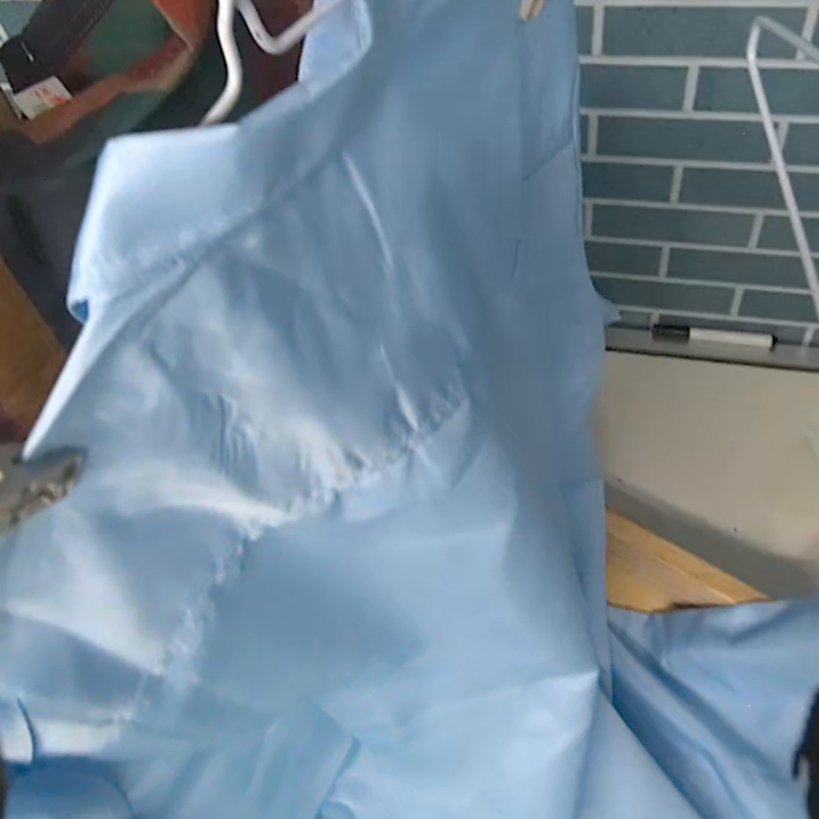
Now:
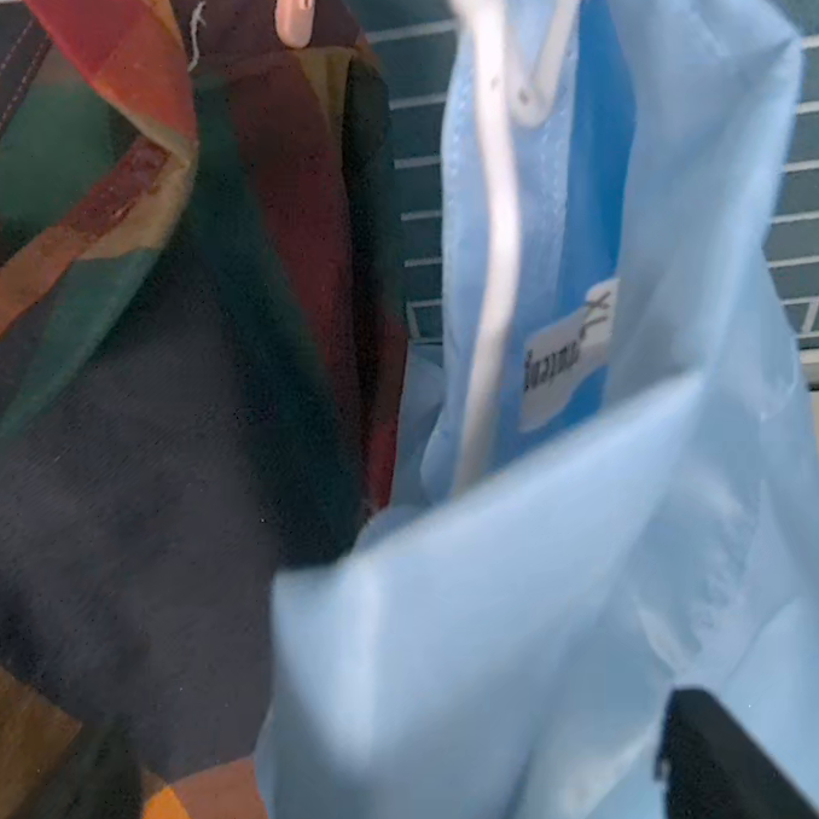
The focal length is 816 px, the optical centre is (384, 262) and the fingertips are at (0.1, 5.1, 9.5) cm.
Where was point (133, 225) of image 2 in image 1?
[157, 78]
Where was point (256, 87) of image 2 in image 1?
[260, 16]
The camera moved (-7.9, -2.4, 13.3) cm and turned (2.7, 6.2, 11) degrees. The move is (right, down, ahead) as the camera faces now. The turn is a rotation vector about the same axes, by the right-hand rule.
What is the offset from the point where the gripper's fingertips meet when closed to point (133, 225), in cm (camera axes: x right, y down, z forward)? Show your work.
Same point in image 1: (157, 78)
Lens distortion: small
Without the rotation = (157, 78) rotated by (-2.7, -6.2, -11) degrees = (33, 168)
Parallax in x = 33 − 133 = -100 px
Pixels from centre = 33 − 384 = -351 px
Depth = (focal length × move right − pixels from centre × move ahead) ÷ parallax = (816 × (-7.9) − (-351) × 13.3) ÷ (-100) = (-6446.4 − (-4668.3)) ÷ (-100) = -1778.1 ÷ (-100) = 17.8 cm
Right of the camera = (x − centre x) × depth ÷ focal length = (133 − 384) × 17.8 ÷ 816 = -5.5 cm
Down from the camera = (y − centre y) × depth ÷ focal length = (225 − 262) × 17.8 ÷ 816 = -0.8 cm
Offset = (right, down, depth) − fingertips = (-5.5, -0.8, 17.8) − (0.1, 5.1, 9.5) = (-5.6, -5.9, 8.3) cm
Would closing now pinch that exact spot? no
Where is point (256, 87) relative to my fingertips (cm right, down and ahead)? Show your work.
Same point in image 1: (260, 16)
Lens distortion: small
Without the rotation = (260, 16) rotated by (-2.7, -6.2, -11) degrees = (128, 88)
Parallax in x = 128 − 256 = -128 px
Pixels from centre = 128 − 384 = -256 px
Depth = (focal length × move right − pixels from centre × move ahead) ÷ parallax = (816 × (-7.9) − (-256) × 13.3) ÷ (-128) = (-6446.4 − (-3404.8)) ÷ (-128) = -3041.6 ÷ (-128) = 23.8 cm
Right of the camera ≈ -3.7 cm
Down from the camera ≈ -4.8 cm
Offset = (right, down, depth) − fingertips = (-3.7, -4.8, 23.8) − (0.1, 5.1, 9.5) = (-3.8, -9.9, 14.3) cm
Would closing now pinch that exact spot? no
